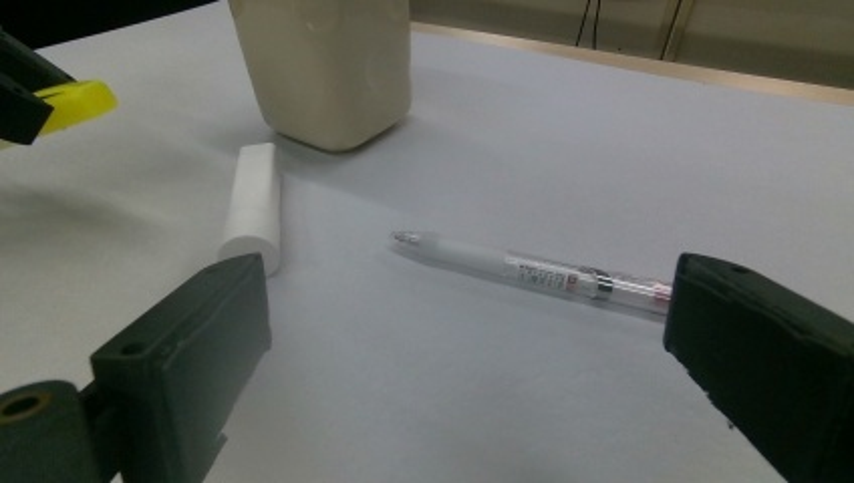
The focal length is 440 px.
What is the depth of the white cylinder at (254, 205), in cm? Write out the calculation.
Actual size ≈ 2.2 cm
Opposite edges: (231, 201), (280, 211)
Size in the image = √((280 − 231)² + (211 − 201)²) = 50 px
Depth = focal length × actual size ÷ size in the image = 440 × 2.2 ÷ 50 = 19.4 cm
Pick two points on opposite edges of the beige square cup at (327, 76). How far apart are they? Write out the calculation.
Actual size ≈ 9.4 cm
Opposite edges: (250, 76), (409, 76)
Size in the image = 409 − 250 = 159 px
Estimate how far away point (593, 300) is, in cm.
17.6
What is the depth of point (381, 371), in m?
0.154
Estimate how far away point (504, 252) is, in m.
0.190
